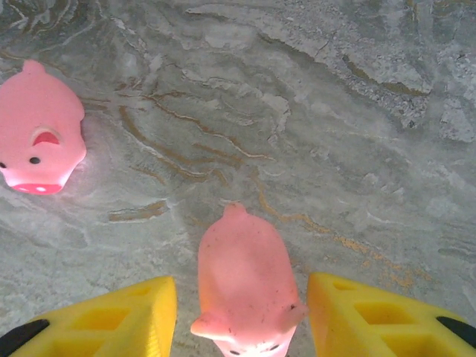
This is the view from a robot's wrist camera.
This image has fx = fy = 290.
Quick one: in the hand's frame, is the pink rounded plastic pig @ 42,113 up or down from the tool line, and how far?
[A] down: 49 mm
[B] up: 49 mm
B
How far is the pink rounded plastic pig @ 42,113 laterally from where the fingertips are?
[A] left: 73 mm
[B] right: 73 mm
A
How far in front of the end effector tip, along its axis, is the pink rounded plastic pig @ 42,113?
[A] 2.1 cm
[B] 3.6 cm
B
